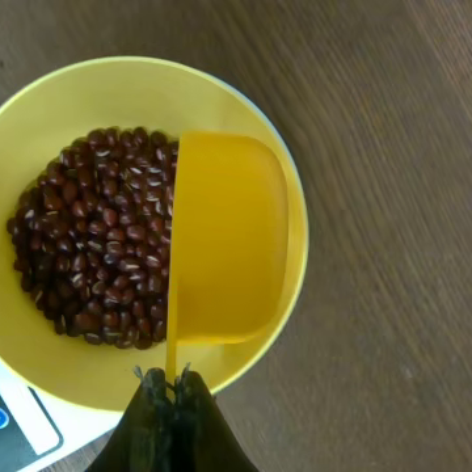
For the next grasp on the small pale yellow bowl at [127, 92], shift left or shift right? left
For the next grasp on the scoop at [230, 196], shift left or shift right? right
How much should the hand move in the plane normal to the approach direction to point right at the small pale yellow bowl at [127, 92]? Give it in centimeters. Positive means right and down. (-2, -5)
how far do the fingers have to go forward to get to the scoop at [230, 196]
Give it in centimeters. 3
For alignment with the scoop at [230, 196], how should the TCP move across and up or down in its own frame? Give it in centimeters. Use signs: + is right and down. (1, -4)
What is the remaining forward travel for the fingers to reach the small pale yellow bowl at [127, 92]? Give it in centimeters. 9
